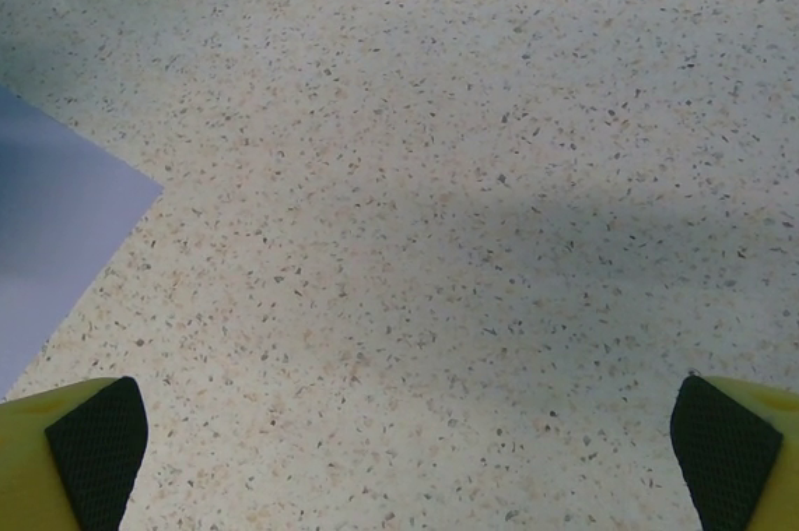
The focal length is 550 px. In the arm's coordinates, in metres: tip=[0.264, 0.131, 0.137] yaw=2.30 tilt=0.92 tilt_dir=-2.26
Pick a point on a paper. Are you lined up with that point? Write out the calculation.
Paper: pixel (44, 204)
Where the gripper would land if it went straight down: (472, 438)
Error right in the image ≈ -0.223 m
Error up in the image ≈ 0.118 m
Image right, in the arm's axes = (cos(yaw), sin(yaw)) = (cos(2.30), sin(2.30)) = (-0.666, 0.746)
Image up, in the arm's axes = (-sin(yaw), cos(yaw)) = (-0.746, -0.666)
Move = error right × image right + error up × image up = -0.223 × (-0.666, 0.746) + 0.118 × (-0.746, -0.666) = (0.060, -0.245) m
Goal = tip + move = (0.264, 0.131) + (0.060, -0.245) = (0.324, -0.114) m
Distance to move = √(0.060² + (-0.245)²) = 0.252 m
Lined up (within 0.02 m)? 0.252 ≥ 0.02, so no
